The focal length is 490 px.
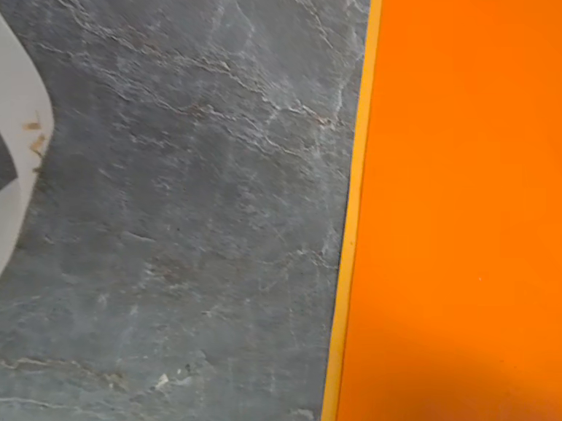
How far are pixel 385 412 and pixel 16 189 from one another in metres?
0.20

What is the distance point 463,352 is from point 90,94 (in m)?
0.23

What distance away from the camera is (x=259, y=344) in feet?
0.71

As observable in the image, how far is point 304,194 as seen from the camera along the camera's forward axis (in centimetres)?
23.1

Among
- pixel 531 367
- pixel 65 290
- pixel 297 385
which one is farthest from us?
pixel 531 367

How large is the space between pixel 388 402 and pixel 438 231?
0.293ft

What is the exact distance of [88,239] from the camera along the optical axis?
0.18m

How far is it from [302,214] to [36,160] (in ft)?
0.38

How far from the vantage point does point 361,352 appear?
244 millimetres

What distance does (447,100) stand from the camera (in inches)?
11.06

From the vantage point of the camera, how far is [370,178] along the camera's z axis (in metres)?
0.25

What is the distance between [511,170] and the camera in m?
0.31

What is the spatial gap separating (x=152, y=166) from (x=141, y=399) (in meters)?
0.08

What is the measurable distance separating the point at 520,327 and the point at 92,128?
0.881 feet

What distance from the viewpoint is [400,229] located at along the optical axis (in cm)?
26.0

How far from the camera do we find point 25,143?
0.16 meters

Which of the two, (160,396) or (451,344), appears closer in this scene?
(160,396)

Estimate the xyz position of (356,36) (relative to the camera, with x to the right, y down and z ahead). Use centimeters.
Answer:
(3.9, -8.3, 24.9)

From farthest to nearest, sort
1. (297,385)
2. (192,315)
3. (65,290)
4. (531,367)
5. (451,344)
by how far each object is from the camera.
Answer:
(531,367) > (451,344) > (297,385) > (192,315) > (65,290)

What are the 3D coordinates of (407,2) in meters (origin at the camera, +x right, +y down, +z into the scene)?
(0.069, -0.107, 0.267)

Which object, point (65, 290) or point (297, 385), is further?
point (297, 385)

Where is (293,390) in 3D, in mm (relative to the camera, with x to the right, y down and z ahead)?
(6, 76, 225)

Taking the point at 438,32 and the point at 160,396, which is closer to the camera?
the point at 160,396
